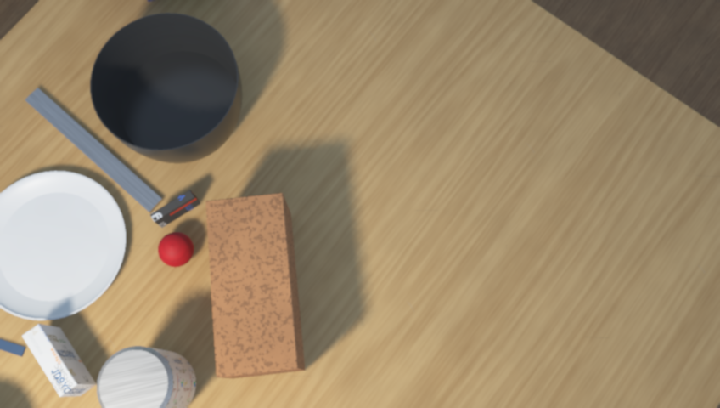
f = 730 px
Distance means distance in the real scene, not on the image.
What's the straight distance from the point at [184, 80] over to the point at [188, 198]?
~16.2 cm
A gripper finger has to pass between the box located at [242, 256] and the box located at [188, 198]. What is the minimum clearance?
~3.4 cm
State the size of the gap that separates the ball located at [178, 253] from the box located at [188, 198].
~1.7 cm
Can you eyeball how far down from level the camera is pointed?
~76°
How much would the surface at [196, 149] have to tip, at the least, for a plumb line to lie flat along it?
~3°
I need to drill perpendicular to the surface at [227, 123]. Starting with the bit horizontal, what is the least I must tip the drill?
~3°
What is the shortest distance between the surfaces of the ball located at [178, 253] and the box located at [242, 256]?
~3.2 cm
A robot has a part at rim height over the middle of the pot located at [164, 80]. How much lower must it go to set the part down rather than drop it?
~7.7 cm
